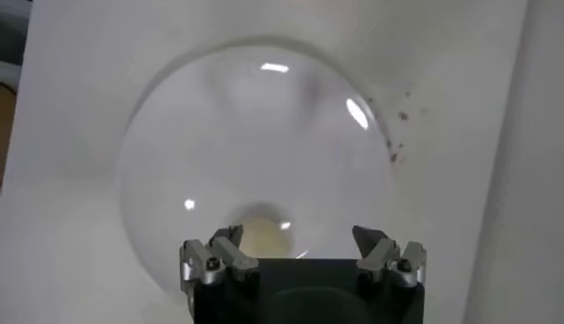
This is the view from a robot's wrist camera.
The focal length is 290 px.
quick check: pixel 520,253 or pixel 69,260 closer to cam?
Pixel 69,260

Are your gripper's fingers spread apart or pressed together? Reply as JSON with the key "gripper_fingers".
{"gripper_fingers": "spread apart"}

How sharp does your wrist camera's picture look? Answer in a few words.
Somewhat soft and blurry

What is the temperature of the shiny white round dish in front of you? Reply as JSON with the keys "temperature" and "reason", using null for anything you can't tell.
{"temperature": null, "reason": "A photo can't show how hot or cold the dish is."}

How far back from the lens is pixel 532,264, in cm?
37.2 cm

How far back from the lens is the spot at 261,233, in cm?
35.7 cm

